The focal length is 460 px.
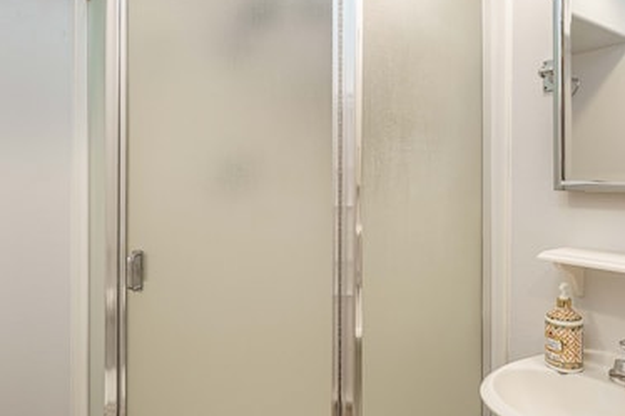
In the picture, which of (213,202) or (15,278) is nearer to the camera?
(213,202)

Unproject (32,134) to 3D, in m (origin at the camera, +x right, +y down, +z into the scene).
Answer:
(-0.95, -0.25, 1.68)

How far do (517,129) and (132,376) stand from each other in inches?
49.0

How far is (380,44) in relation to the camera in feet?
3.72

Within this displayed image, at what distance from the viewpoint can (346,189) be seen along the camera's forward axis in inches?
43.1

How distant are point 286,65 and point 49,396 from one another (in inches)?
57.8

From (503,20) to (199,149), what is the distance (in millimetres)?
958

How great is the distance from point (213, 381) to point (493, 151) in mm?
1022

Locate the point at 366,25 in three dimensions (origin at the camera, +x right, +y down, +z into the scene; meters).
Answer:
(0.14, -0.44, 1.11)

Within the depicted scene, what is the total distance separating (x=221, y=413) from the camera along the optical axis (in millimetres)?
1175

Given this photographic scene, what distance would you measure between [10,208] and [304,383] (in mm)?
1204

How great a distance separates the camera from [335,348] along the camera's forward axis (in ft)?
3.67

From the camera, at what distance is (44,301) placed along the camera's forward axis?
1731mm

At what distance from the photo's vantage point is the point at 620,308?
3.49 feet

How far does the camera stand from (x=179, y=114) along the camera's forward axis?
118 centimetres

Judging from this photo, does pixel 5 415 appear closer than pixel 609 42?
No

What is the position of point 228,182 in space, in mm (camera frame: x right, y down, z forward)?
(-202, -63, 1163)

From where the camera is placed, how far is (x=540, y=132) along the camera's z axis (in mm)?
1235

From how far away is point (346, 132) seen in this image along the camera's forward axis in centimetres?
109

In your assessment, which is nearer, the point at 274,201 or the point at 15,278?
the point at 274,201

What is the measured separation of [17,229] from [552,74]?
1774 millimetres
